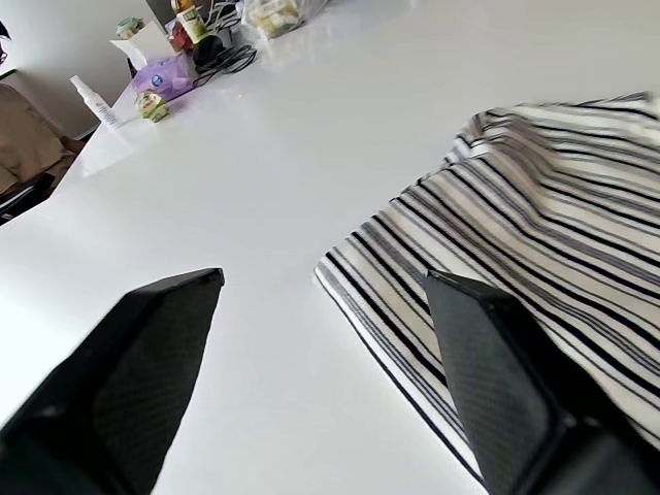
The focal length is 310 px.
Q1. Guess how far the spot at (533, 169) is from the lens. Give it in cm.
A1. Somewhere near 21.1 cm.

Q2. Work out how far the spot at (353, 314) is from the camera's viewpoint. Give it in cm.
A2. I'd estimate 19.3 cm.

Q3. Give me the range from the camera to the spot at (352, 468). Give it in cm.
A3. I'd say 14.4 cm.

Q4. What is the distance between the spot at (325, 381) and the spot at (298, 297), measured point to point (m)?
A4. About 0.063 m.

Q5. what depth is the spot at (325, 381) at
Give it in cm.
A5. 17.4 cm.

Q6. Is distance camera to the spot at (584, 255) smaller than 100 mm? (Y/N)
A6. N

